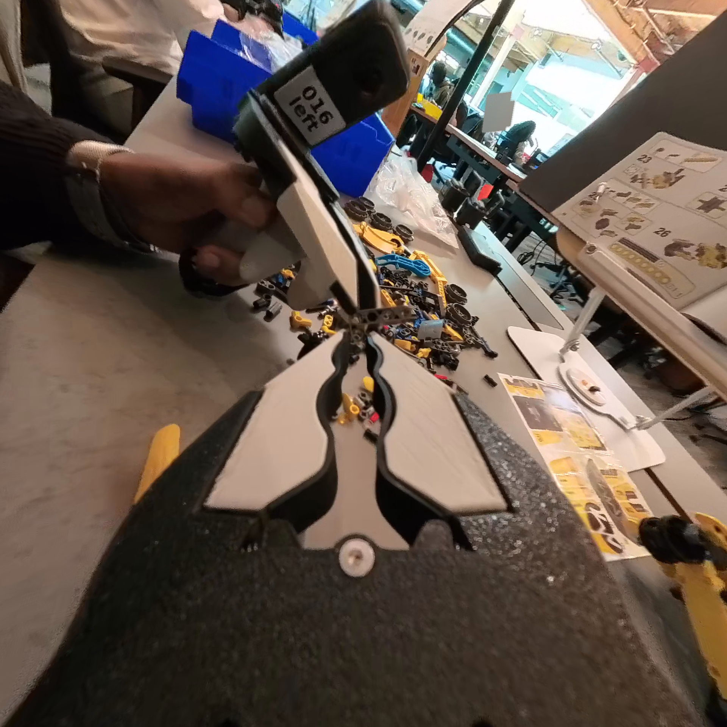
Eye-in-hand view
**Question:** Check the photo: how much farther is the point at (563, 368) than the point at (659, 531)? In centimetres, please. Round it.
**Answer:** By about 21 cm.

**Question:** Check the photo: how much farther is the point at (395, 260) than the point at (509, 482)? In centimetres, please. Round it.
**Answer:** By about 33 cm.

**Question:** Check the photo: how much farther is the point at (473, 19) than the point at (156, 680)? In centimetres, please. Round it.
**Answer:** By about 466 cm.

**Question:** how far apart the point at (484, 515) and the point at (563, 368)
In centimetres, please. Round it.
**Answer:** My estimate is 46 cm.

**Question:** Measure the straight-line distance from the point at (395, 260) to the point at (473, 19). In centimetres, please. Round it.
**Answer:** I get 692 cm.

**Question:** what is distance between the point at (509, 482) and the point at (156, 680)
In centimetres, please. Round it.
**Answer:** About 7 cm apart.

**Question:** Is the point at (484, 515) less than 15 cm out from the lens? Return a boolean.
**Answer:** True

